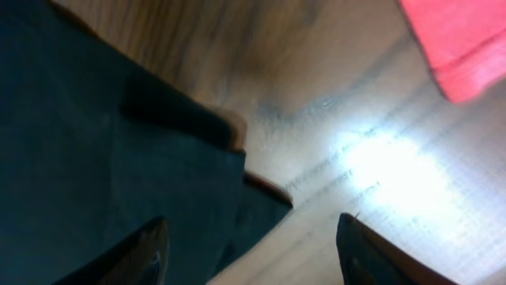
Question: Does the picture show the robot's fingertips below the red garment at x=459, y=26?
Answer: yes

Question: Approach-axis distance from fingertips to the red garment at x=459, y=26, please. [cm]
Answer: 4.7 cm

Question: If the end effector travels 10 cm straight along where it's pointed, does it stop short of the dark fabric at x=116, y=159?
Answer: no

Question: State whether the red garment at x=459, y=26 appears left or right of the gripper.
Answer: right

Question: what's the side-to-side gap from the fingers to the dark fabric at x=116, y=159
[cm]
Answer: left by 8.2 cm

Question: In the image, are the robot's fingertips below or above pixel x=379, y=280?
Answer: above

